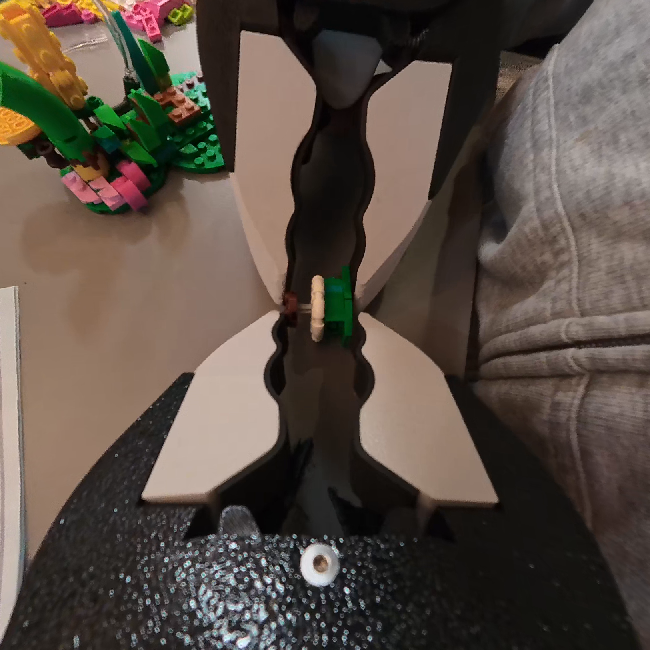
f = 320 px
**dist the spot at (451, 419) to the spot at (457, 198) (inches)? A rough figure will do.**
roughly 6 inches

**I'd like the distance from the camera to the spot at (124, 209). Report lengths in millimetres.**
Its depth is about 171 millimetres.

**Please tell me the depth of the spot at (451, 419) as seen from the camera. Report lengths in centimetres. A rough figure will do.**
Estimated at 8 centimetres.

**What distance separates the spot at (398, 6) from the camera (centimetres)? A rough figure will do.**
Roughly 10 centimetres from the viewpoint.

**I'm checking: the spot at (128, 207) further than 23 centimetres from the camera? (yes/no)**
no

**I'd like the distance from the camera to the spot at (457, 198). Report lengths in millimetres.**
Estimated at 188 millimetres.

